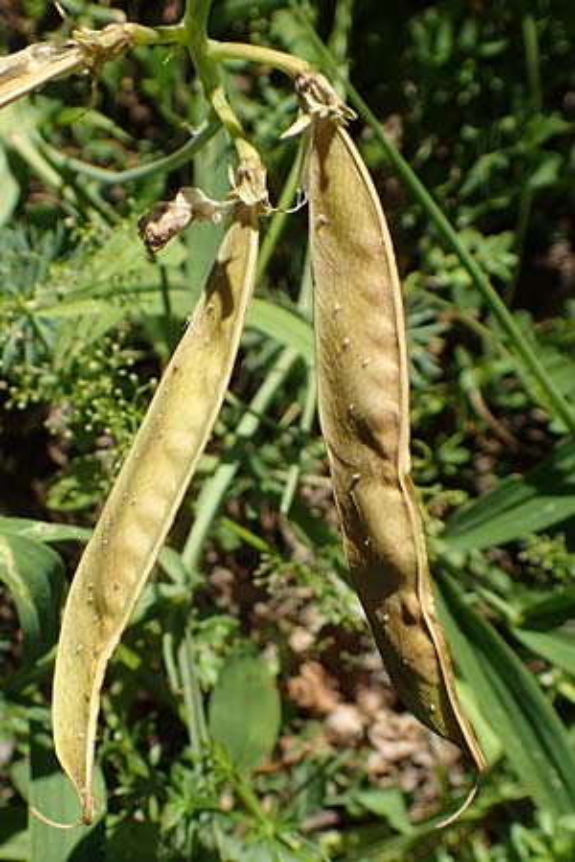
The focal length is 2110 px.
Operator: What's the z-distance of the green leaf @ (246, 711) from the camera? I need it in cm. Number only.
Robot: 28.9
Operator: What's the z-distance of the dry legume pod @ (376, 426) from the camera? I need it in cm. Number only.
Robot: 21.6
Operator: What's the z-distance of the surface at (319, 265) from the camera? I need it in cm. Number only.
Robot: 22.2
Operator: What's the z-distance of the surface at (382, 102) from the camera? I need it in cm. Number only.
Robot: 35.9
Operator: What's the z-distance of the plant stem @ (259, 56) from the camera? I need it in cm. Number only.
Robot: 23.3
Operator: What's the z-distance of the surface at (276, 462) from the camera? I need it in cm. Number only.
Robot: 31.4
